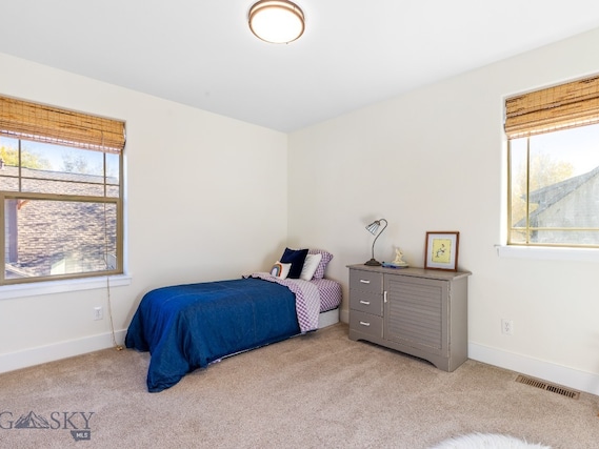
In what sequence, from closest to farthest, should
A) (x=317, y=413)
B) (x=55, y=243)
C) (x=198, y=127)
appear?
(x=317, y=413), (x=55, y=243), (x=198, y=127)

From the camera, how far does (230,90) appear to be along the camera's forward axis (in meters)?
3.30

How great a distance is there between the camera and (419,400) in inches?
85.0

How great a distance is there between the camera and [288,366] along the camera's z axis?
269 cm

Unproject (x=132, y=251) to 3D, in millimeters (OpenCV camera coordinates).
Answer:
(-1720, 282, 3304)

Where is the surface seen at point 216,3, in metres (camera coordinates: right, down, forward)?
(-0.52, -1.38, 2.00)

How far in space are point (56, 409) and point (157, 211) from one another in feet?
6.35

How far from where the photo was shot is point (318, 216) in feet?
14.1

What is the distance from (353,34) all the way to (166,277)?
117 inches

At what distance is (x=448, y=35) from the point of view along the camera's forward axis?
2307mm

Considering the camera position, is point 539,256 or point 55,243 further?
point 55,243

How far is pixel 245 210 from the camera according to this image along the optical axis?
14.1 ft

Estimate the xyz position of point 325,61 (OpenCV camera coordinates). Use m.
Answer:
(0.22, -1.38, 2.69)

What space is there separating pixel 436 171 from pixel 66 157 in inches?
140

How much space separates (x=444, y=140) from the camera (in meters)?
3.02

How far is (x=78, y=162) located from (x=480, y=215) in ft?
12.5

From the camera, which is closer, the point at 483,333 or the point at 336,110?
the point at 483,333

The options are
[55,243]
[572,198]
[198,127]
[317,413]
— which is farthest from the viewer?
[198,127]

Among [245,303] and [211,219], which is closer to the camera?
[245,303]

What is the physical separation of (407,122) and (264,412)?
292 centimetres

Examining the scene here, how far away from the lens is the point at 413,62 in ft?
8.87

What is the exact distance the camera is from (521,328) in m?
2.55

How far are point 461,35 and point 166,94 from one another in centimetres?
280
